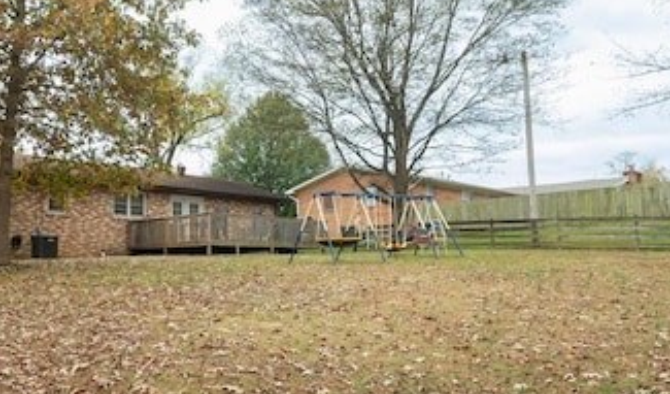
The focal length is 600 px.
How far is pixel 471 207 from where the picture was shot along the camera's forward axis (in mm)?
28089

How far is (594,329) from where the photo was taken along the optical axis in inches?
333

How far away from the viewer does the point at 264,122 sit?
2496 cm

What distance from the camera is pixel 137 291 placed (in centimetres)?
1085

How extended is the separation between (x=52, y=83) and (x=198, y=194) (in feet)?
48.7

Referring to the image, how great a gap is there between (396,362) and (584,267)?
386 inches

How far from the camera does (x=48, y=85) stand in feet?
40.7

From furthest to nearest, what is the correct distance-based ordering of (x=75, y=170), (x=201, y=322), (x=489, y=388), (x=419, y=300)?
(x=75, y=170), (x=419, y=300), (x=201, y=322), (x=489, y=388)

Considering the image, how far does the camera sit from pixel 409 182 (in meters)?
25.2

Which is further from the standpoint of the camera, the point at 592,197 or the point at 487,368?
the point at 592,197

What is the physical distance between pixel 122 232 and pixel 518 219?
15.5 meters

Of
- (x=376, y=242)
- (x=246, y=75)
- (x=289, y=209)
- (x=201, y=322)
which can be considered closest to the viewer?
(x=201, y=322)

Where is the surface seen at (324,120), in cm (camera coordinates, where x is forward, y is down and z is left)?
(2367, -301, 51)

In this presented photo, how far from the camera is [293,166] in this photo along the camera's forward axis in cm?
3720

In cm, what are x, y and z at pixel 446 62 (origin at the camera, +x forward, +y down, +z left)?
(2310, -499, -395)

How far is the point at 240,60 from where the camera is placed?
23112 mm

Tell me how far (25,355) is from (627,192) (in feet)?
70.5

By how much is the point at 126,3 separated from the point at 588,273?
38.4 feet

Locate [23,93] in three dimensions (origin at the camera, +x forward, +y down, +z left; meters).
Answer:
(12.49, -2.33, 7.01)

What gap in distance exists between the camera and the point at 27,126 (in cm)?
1268

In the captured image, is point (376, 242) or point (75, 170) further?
point (376, 242)

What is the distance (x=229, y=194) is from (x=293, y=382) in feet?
74.8

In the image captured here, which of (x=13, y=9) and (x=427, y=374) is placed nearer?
(x=427, y=374)
